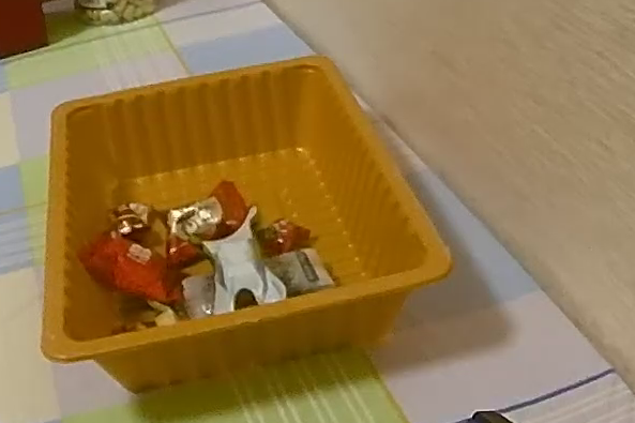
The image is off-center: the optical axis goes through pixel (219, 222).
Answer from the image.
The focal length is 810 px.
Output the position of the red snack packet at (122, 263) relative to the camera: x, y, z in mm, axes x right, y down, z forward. -63, 20, 478
